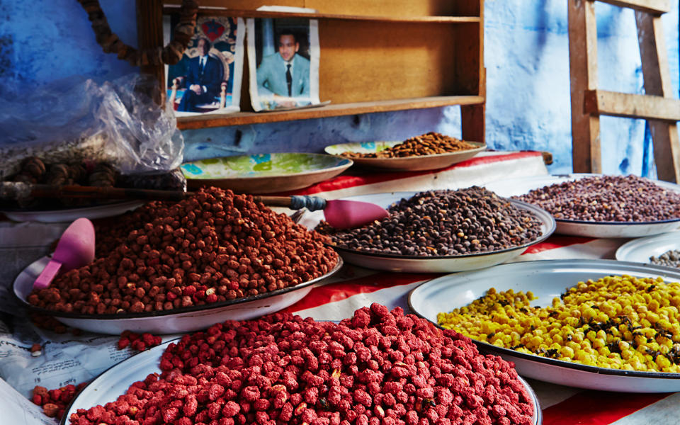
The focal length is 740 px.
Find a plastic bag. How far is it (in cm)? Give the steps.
Position in the image: (139, 127)
Endpoints: (116, 80), (162, 172)
Span in pixels = √((162 − 116)² + (172 − 80)²) = 103 px
Physical span ≈ 19.1 cm
Distance = focal length × physical span / span in pixels = 740 × 19.1 / 103 = 137.2 cm
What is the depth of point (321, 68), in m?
1.918
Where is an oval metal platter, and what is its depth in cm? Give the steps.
Position in the image: (169, 316)
Endpoints: (27, 307), (339, 268)
Span in pixels = √((339 − 27)² + (307 − 268)²) = 314 px
Physical span ≈ 44.1 cm
Distance = focal length × physical span / span in pixels = 740 × 44.1 / 314 = 103.9 cm
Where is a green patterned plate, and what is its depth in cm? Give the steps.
Position in the image: (263, 171)
Endpoints: (184, 175), (351, 163)
Span in pixels = √((351 − 184)² + (175 − 163)²) = 167 px
Physical span ≈ 37.0 cm
Distance = focal length × physical span / span in pixels = 740 × 37.0 / 167 = 164.0 cm
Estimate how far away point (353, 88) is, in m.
2.000
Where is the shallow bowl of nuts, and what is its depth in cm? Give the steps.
Position in the image: (184, 267)
Endpoints: (17, 295), (329, 247)
Span in pixels = √((329 − 17)² + (295 − 247)²) = 316 px
Physical span ≈ 46.2 cm
Distance = focal length × physical span / span in pixels = 740 × 46.2 / 316 = 108.2 cm
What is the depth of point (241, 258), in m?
1.088
